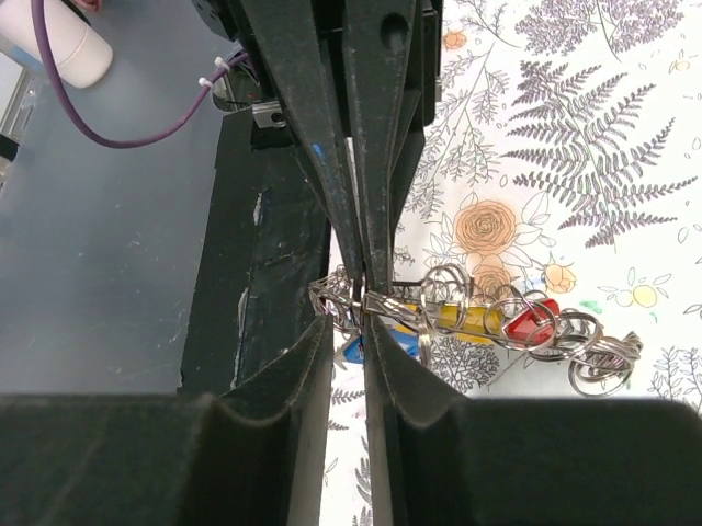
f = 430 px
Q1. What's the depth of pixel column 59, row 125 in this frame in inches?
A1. 22.7

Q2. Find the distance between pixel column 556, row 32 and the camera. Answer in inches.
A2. 12.5

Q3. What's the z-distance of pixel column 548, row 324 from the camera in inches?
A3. 6.4

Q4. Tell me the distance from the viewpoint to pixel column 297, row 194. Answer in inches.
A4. 14.3

